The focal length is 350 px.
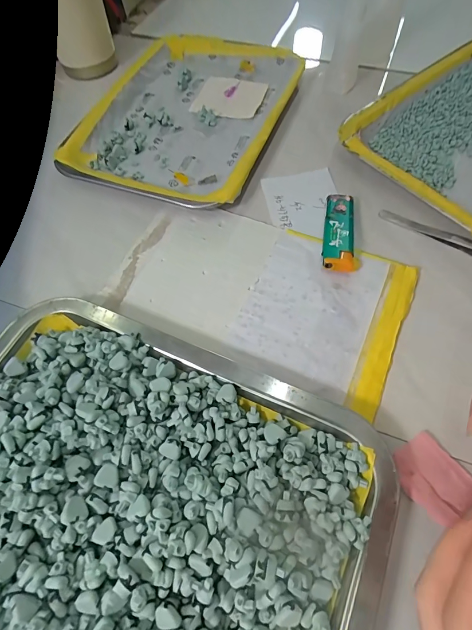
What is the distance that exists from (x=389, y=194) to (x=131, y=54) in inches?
17.83

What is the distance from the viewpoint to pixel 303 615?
0.16m

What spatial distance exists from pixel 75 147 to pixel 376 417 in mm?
356

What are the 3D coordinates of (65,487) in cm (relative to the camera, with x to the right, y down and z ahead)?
(-9.1, 9.3, 18.8)

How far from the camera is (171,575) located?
0.554 feet

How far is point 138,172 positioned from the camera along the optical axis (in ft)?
1.10

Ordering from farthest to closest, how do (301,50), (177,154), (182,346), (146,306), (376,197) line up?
(301,50)
(177,154)
(376,197)
(146,306)
(182,346)

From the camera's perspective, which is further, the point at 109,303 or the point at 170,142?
the point at 170,142

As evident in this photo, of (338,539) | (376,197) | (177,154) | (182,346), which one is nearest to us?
(338,539)

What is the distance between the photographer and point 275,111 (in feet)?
1.14

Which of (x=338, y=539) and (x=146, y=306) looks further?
(x=146, y=306)

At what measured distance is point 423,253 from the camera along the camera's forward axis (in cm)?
28.1

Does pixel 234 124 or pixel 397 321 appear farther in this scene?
pixel 234 124

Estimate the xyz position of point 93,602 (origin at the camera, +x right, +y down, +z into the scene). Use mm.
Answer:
(-67, 134, 164)

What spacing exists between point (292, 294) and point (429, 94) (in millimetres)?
284

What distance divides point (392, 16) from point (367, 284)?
37.3 cm

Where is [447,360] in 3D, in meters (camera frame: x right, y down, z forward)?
(0.143, 0.030, 0.237)

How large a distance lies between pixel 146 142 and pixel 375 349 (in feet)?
0.98

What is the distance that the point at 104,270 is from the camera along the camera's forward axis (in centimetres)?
28.4

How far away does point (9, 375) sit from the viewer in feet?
0.73

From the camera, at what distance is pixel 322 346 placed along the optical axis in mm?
241

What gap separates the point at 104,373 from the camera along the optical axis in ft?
0.72

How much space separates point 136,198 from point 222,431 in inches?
8.55
